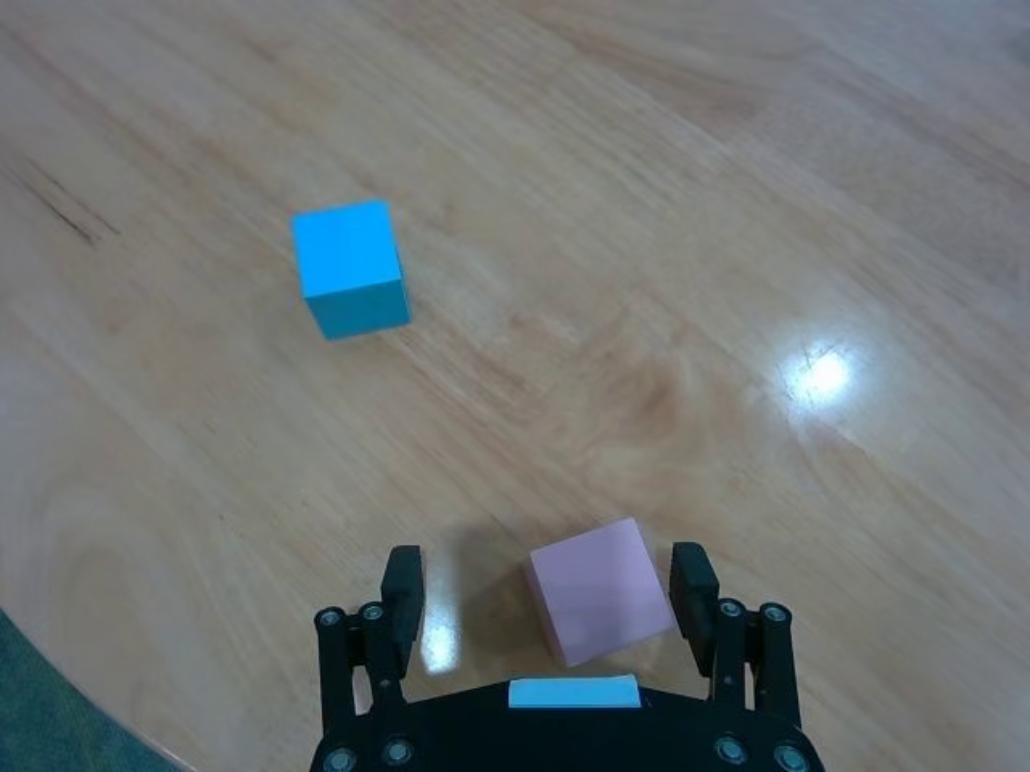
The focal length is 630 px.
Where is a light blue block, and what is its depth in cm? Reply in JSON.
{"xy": [348, 261], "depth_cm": 19.2}
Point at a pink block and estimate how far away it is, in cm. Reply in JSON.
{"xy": [596, 586], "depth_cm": 16.6}
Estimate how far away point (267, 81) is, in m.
0.255
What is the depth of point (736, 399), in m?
0.214
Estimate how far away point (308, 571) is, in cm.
18.9
